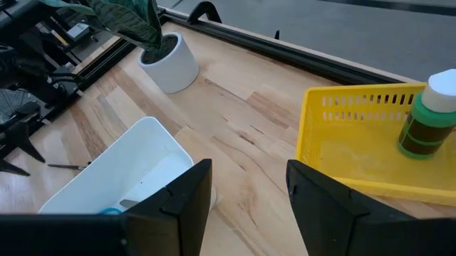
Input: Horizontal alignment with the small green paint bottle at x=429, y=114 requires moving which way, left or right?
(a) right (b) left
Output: (a) right
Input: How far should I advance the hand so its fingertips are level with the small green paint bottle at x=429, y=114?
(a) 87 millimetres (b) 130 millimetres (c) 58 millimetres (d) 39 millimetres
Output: (a) 87 millimetres
